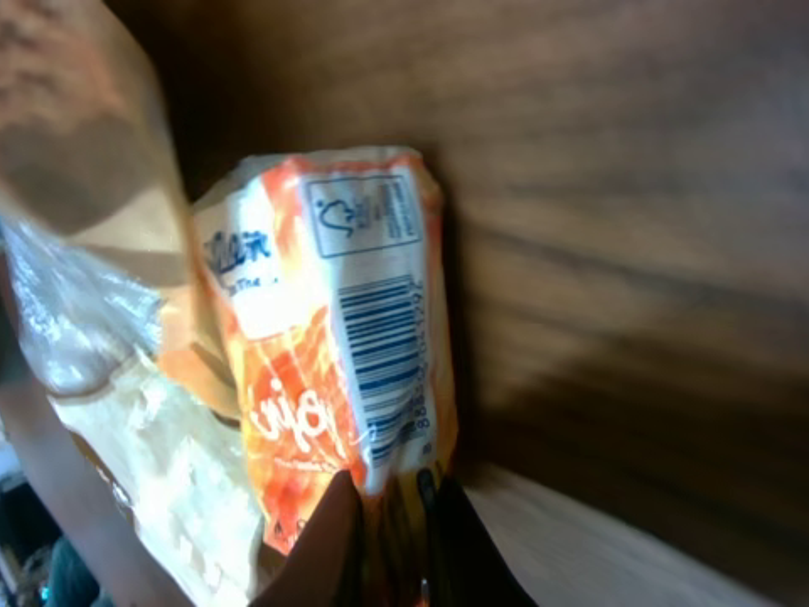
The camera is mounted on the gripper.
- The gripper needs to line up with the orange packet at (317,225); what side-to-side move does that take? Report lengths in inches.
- Left 0.5 inches
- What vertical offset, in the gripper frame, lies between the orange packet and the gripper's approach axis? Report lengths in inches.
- Up 1.9 inches
